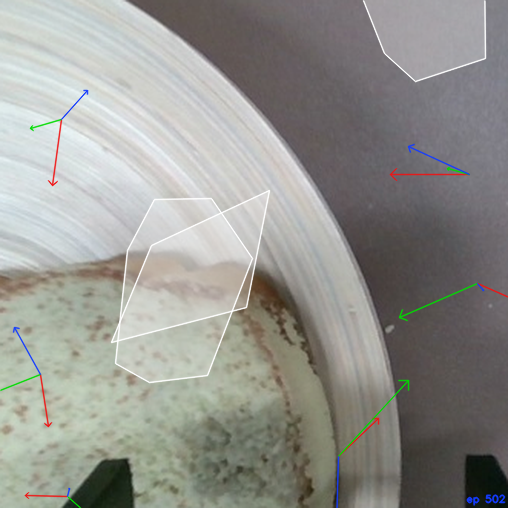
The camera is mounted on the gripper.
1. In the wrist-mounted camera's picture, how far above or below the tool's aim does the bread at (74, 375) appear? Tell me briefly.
I'd say 2.3 cm up.
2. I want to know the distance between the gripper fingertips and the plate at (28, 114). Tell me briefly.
The fingertips are 13.1 cm from the plate at (28, 114).
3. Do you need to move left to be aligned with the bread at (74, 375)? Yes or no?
yes
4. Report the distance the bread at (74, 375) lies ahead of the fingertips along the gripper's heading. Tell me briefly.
The bread at (74, 375): 1.3 cm.
